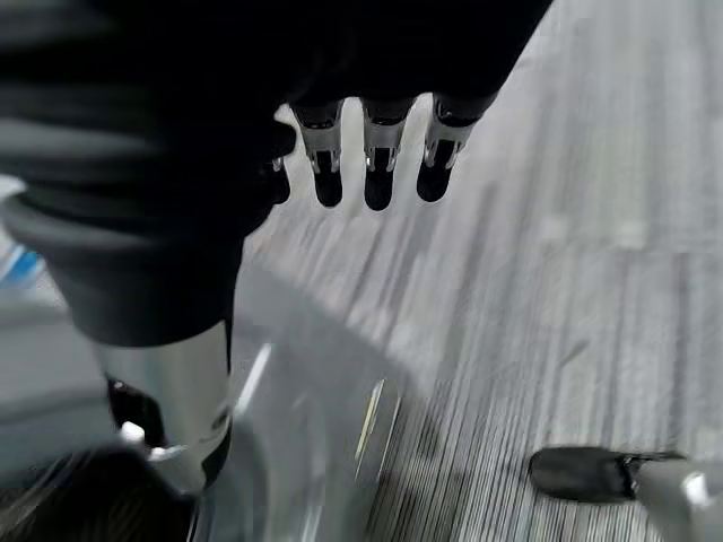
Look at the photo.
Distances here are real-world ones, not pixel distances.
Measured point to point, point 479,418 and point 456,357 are 0.10 meters apart.
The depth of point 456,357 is 0.58 meters.
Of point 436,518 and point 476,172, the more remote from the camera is point 476,172.
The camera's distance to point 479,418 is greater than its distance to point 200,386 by 0.45 meters.
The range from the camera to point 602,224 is 0.58 meters.
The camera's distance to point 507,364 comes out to 0.55 meters.
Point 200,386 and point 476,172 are 0.74 meters apart.
